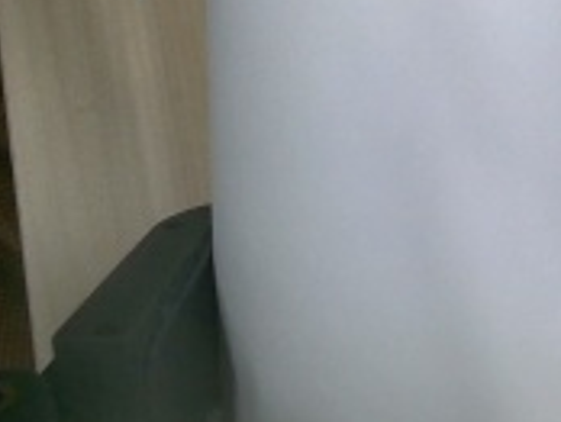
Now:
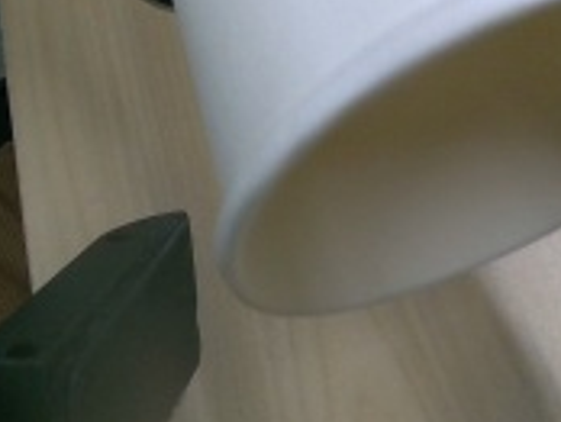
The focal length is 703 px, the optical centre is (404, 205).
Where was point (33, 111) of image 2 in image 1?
out of view
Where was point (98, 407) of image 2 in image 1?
on the gripper
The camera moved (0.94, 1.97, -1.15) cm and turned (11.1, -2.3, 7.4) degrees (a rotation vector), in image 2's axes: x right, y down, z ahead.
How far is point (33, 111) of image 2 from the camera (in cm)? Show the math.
In image 1: out of view, so can't triangulate
Depth: about 19.5 cm
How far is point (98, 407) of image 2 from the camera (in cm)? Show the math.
In image 1: it moves with the camera, so can't triangulate
Depth: about 6.1 cm
